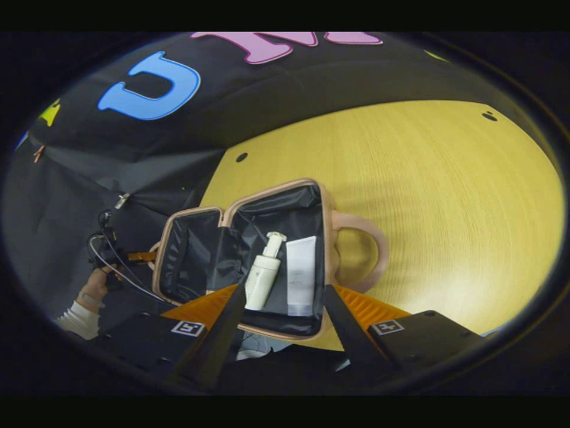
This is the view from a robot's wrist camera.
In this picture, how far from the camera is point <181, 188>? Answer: 68.2 cm.
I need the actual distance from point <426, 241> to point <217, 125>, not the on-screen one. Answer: 70.2 cm.
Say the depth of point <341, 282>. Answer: 27.1 cm.
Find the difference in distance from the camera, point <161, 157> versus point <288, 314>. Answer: 25.3 cm.
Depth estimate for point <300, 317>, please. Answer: 24.6 cm.
